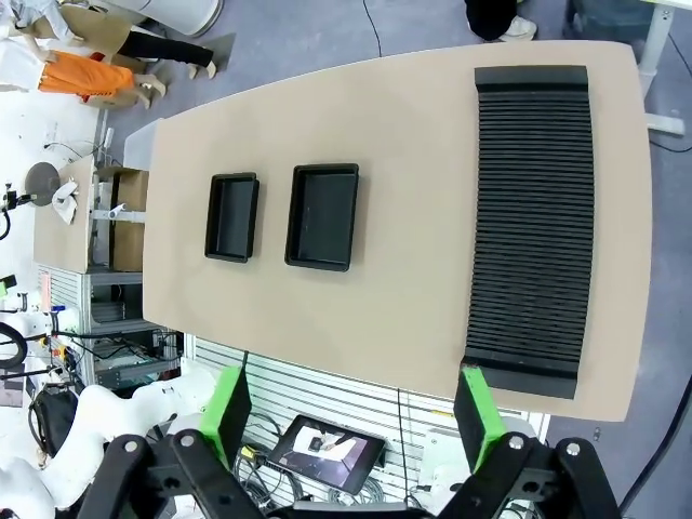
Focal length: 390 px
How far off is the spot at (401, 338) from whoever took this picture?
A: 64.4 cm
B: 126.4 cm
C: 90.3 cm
A

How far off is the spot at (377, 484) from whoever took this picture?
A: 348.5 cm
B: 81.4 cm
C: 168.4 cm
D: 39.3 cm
B

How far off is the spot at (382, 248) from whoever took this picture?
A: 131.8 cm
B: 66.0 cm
B

